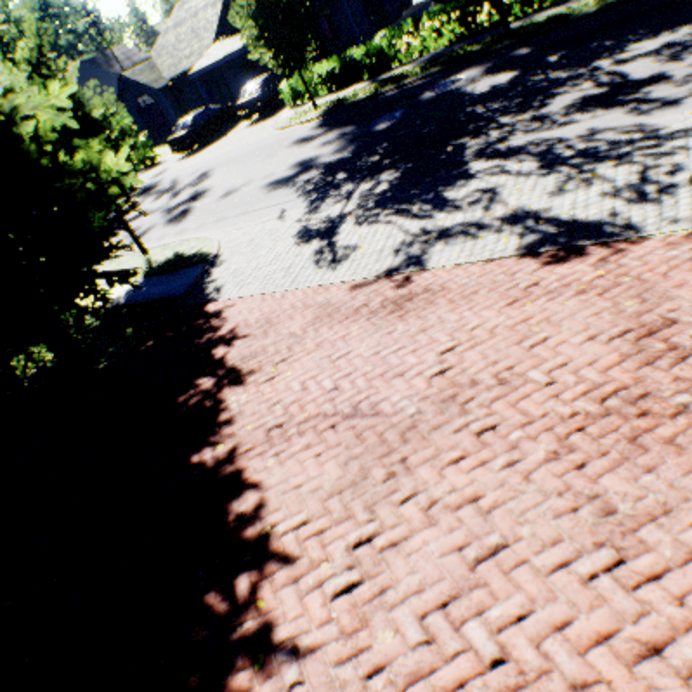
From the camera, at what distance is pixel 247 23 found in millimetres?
19531

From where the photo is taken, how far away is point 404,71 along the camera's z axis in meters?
20.4

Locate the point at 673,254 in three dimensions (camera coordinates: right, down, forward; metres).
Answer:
(3.78, -1.10, 6.59)

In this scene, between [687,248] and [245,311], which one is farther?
[245,311]

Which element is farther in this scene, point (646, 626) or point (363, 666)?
point (363, 666)

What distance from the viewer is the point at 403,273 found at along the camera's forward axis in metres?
9.03

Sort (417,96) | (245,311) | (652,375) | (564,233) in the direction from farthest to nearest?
(417,96)
(245,311)
(564,233)
(652,375)

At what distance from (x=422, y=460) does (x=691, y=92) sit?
856cm

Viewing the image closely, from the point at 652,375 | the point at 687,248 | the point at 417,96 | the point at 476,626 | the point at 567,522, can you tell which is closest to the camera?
the point at 476,626

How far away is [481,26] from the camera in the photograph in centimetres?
2001

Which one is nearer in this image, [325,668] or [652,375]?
[325,668]

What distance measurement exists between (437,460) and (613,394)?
1636 millimetres

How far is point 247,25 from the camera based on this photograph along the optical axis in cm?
2041

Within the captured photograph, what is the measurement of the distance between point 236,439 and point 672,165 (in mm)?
7085

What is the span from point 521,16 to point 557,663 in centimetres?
2218

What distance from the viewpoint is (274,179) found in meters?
16.8

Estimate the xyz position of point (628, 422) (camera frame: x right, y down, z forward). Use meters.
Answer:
(2.29, 0.59, 4.78)

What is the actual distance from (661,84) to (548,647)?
34.4 feet

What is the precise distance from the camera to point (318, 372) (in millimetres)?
7351

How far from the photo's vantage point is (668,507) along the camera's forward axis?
405 centimetres

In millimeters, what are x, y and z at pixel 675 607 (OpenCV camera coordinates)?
(1889, 1483, 3524)

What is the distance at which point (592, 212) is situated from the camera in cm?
793

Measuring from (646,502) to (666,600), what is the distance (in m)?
0.73
